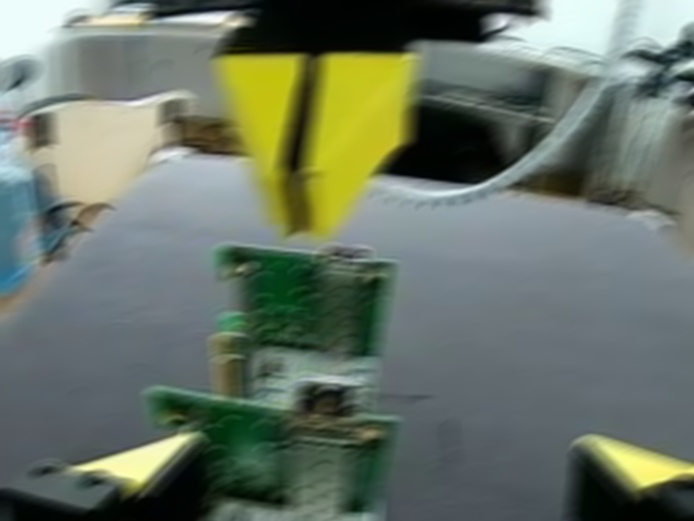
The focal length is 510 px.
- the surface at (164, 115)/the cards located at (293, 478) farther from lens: the surface at (164, 115)
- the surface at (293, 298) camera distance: 20.0 cm
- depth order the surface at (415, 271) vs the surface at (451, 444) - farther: the surface at (415, 271)
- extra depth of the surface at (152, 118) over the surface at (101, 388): 99.8 cm
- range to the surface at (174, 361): 34.1 cm
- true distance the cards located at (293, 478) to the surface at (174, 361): 23.2 cm
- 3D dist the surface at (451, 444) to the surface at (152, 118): 127.9 cm
